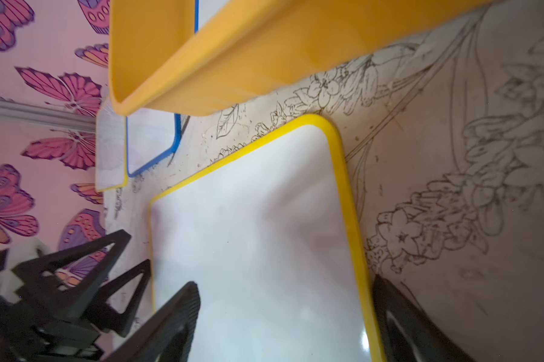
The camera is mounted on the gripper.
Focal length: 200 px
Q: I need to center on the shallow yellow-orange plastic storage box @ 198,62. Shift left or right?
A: left
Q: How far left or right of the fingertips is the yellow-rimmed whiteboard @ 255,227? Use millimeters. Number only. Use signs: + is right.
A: -24
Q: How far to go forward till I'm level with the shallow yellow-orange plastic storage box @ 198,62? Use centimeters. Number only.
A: 2.0
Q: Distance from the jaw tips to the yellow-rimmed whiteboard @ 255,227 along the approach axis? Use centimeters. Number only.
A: 6.0
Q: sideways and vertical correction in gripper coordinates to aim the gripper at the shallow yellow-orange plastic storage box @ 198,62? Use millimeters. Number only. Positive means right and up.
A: [-32, 90]
